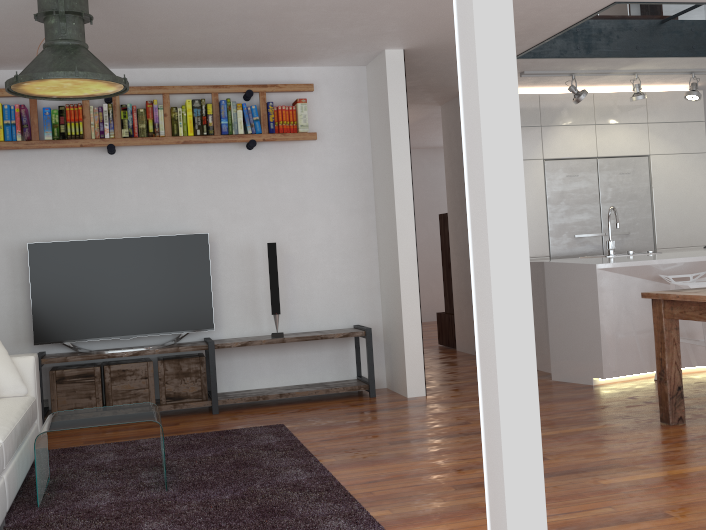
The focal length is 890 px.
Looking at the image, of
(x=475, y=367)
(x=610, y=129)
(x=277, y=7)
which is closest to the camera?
(x=277, y=7)

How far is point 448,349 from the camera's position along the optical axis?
9203 mm

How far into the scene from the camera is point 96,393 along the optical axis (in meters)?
6.05

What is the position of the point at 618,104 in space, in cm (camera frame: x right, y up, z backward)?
(255, 154, -848)

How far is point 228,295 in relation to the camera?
21.7ft

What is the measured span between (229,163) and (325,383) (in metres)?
1.80

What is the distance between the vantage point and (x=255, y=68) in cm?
666

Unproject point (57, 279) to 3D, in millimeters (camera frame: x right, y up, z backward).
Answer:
(-2039, -100, -6130)

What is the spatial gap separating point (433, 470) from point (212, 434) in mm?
1677

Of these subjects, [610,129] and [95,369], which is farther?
[610,129]

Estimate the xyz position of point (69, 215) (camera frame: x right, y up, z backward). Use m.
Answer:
(-2.03, 0.35, -6.33)

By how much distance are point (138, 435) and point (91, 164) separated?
202cm

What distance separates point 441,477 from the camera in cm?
412

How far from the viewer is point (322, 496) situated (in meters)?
3.85

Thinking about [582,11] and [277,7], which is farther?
[582,11]

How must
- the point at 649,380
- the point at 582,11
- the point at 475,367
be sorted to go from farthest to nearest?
1. the point at 475,367
2. the point at 649,380
3. the point at 582,11

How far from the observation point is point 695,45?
7.29 metres

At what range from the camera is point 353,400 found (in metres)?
6.41

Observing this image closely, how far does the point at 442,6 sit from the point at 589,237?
378 cm

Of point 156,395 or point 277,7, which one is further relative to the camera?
point 156,395

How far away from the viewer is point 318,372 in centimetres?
677

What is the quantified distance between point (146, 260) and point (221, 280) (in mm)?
597

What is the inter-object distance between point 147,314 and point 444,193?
289 inches
